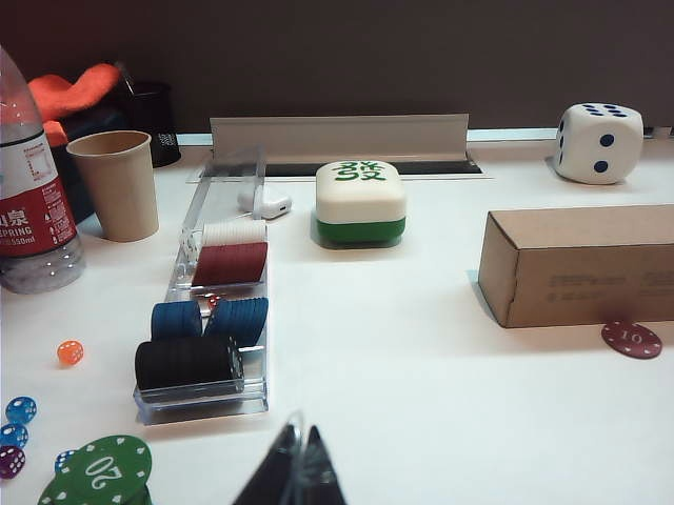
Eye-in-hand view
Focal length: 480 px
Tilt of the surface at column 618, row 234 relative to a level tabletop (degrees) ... 1 deg
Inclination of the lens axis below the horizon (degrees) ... 30 deg
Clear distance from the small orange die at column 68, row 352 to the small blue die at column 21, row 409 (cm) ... 4 cm
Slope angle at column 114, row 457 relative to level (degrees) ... 1 deg
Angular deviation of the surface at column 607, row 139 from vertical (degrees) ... 4 deg
